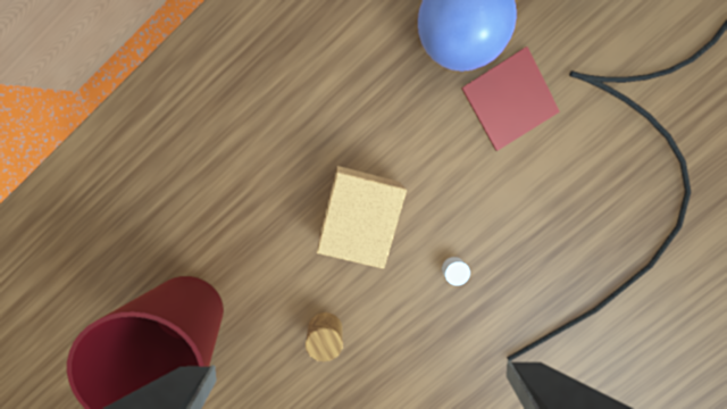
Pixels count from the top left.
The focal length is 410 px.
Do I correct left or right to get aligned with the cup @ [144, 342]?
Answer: Looks like left.
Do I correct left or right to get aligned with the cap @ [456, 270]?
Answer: Looks like right.
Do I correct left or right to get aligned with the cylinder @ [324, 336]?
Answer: Looks like left.
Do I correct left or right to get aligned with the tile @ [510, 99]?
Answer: Looks like right.
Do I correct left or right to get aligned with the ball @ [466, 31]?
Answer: Looks like right.
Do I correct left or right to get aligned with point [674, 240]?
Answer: Looks like right.
